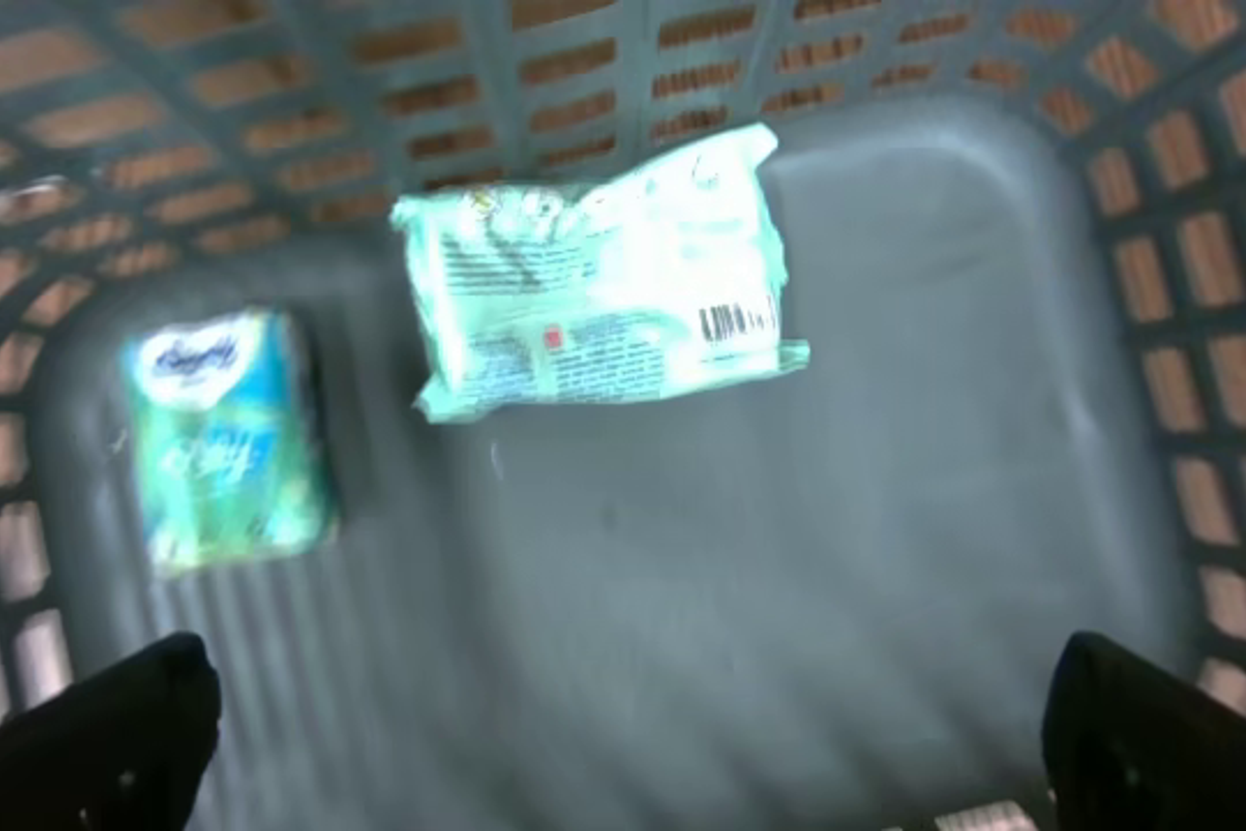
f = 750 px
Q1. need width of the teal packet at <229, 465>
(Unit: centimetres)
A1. 5.4 cm

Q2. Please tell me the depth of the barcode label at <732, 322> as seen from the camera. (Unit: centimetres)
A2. 23.5 cm

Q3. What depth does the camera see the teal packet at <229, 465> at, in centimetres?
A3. 22.8 cm

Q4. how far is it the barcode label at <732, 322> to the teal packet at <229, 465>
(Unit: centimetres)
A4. 16.1 cm

